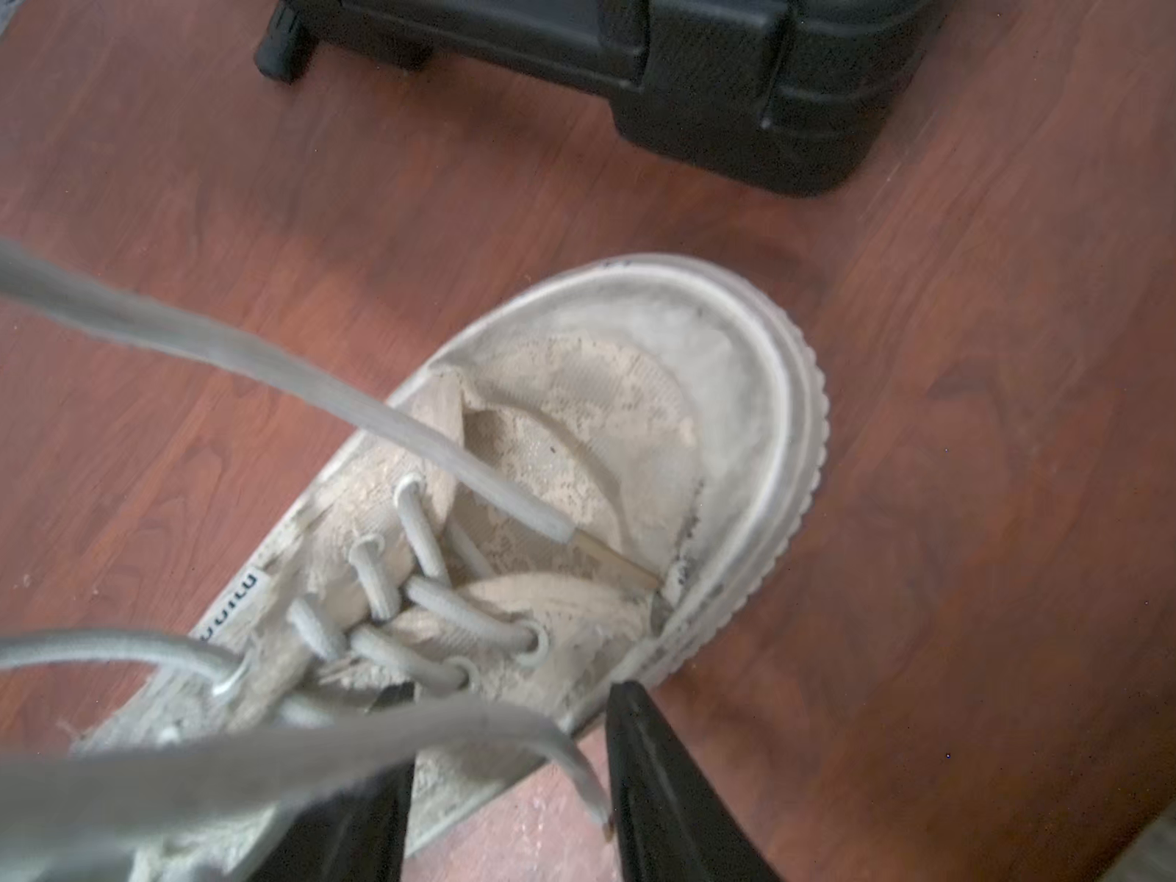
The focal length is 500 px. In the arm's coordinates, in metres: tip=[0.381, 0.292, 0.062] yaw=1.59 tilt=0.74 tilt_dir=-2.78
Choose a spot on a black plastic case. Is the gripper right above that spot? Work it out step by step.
Black plastic case: at (675, 60)
Spot straight below the gripper: (518, 715)
Error right in the picture: about 0.037 m
Error up in the picture: about 0.134 m
Picture right, in the arm's axes = (cos(yaw), sin(yaw)) = (cos(1.59), sin(1.59)) = (-0.019, 1.000)
Picture up, in the arm's axes = (-sin(yaw), cos(yaw)) = (-1.000, -0.019)
Move = error right * picture right + error up * picture up = 0.037 * (-0.019, 1.000) + 0.134 * (-1.000, -0.019) = (-0.135, 0.034) m
Target = tip + move = (0.381, 0.292) + (-0.135, 0.034) = (0.246, 0.326) m
Length of the move = sqrt((-0.135)^2 + 0.034^2) = 0.139 m
Lined up (within 0.02 m)? 0.139 >= 0.02, so no
